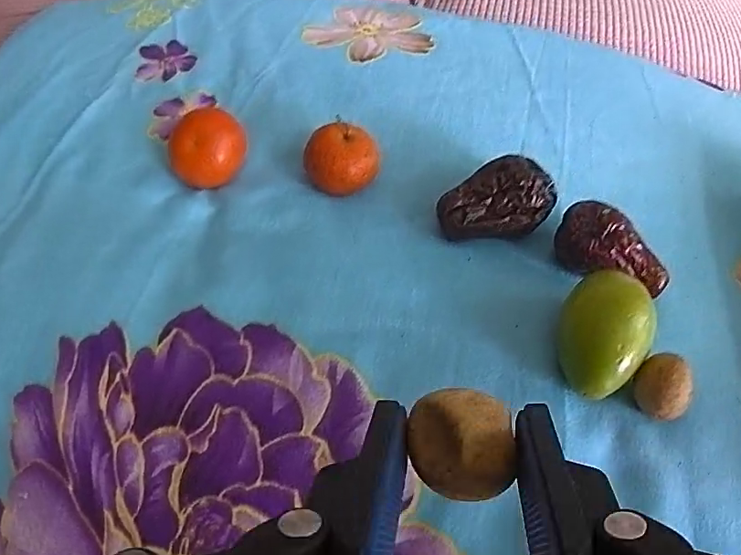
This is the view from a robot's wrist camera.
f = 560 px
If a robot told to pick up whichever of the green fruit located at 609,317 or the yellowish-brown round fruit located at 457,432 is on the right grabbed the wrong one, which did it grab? the yellowish-brown round fruit
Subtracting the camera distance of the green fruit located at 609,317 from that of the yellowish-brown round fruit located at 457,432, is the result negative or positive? negative
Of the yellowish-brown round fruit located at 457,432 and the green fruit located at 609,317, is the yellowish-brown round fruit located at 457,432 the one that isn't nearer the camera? no
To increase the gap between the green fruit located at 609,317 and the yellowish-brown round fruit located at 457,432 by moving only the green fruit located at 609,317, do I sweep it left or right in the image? right
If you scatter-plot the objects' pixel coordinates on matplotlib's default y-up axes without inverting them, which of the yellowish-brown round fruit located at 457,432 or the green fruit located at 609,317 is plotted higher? the yellowish-brown round fruit
